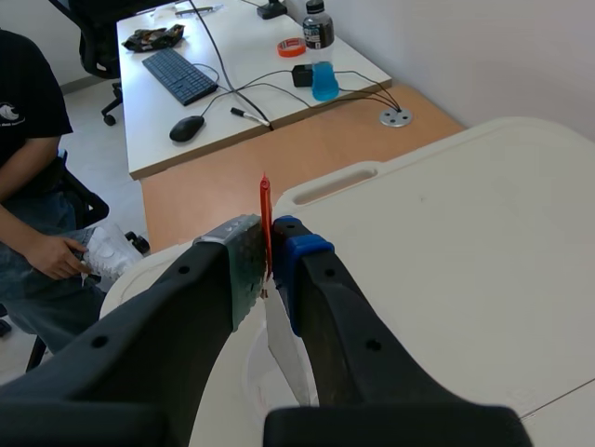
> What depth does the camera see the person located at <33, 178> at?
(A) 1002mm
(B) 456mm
(A) 1002mm
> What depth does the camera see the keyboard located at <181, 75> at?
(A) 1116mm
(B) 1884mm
(A) 1116mm
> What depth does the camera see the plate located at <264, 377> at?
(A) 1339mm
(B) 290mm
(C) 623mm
(B) 290mm
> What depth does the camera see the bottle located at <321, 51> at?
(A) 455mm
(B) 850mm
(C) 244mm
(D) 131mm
(B) 850mm
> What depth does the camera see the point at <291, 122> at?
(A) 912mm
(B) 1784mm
(A) 912mm
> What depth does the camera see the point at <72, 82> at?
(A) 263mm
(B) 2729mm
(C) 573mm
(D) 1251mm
(B) 2729mm
